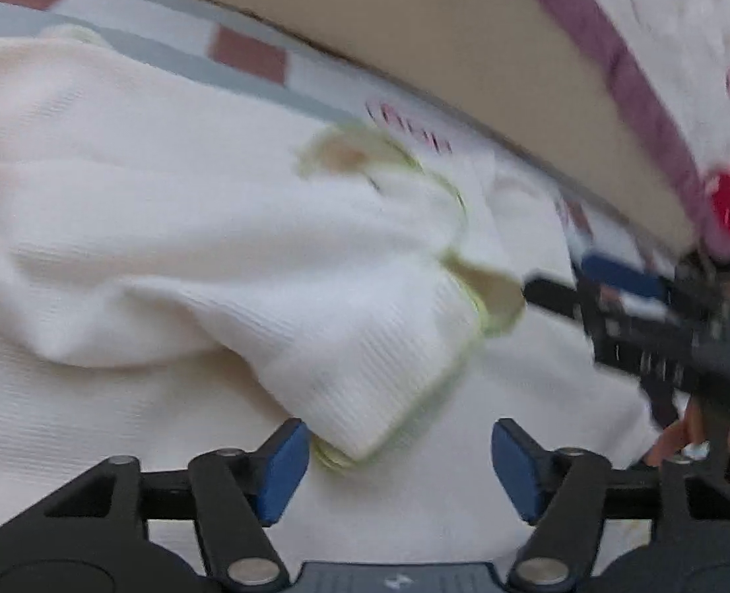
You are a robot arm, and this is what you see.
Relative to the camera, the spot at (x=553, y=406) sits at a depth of 299 millimetres.
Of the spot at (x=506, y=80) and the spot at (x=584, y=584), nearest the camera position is the spot at (x=584, y=584).
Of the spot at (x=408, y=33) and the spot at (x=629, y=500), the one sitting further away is the spot at (x=408, y=33).
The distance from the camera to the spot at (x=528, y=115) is 494 millimetres.
